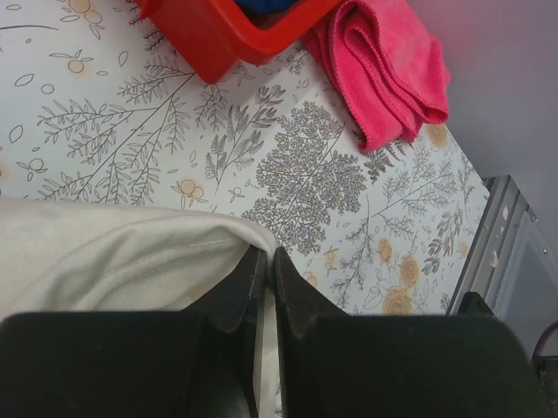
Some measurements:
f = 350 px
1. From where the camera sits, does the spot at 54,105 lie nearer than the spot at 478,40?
yep
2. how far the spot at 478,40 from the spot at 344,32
17.9 cm
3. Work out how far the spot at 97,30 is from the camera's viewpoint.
21.3 cm
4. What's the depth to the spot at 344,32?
29.9 cm
